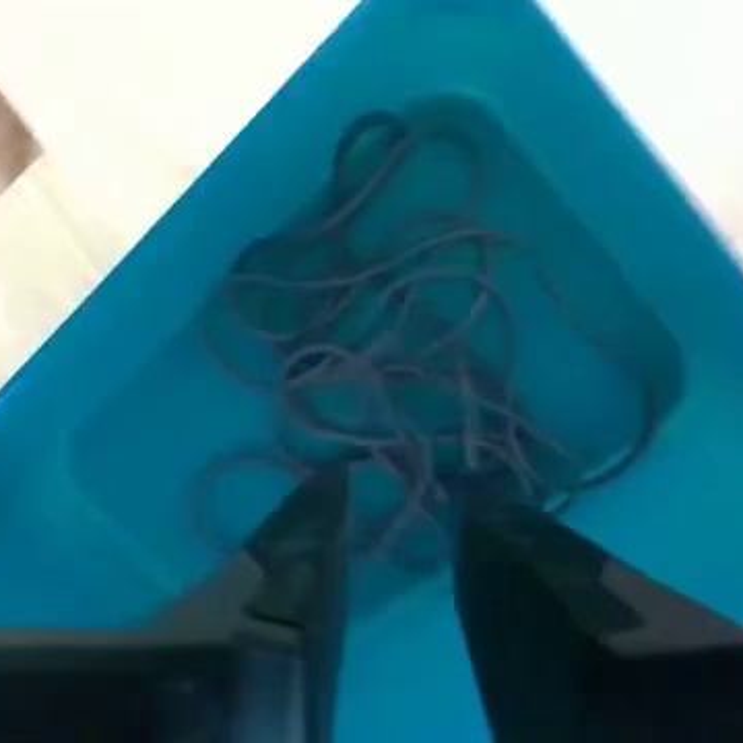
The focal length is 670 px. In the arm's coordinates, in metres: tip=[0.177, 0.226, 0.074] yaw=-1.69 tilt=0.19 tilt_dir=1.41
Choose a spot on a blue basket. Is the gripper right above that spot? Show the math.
Blue basket: at (34, 537)
Where the gripper would land: (435, 346)
Gap right in the picture: about -0.115 m
Gap up in the picture: about -0.060 m
Picture right, in the arm's axes = (cos(yaw), sin(yaw)) = (cos(-1.69), sin(-1.69)) = (-0.119, -0.993)
Picture up, in the arm's axes = (-sin(yaw), cos(yaw)) = (0.993, -0.119)
Move = gap right * picture right + gap up * picture up = -0.115 * (-0.119, -0.993) + (-0.060) * (0.993, -0.119) = (-0.046, 0.121) m
Goal = tip + move = (0.177, 0.226) + (-0.046, 0.121) = (0.131, 0.347) m
Distance to move = sqrt((-0.046)^2 + 0.121^2) = 0.129 m
Lined up (within 0.02 m)? 0.129 >= 0.02, so no
